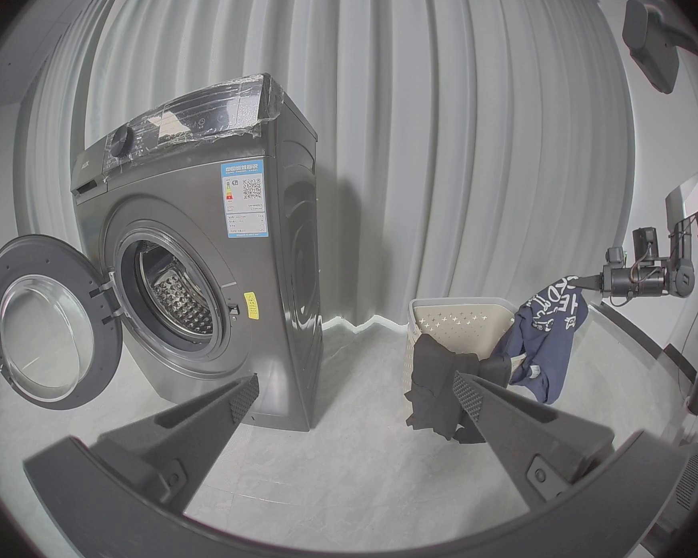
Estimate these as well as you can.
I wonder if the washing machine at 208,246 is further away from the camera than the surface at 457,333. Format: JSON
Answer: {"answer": false}
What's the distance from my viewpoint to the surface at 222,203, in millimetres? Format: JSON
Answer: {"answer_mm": 268}
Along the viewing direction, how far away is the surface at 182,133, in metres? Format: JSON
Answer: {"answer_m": 0.213}
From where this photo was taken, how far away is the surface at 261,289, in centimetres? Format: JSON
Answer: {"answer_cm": 32.9}
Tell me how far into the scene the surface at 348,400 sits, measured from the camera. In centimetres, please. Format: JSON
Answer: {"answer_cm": 67.7}
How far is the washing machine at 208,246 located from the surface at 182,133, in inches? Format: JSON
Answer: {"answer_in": 7.2}
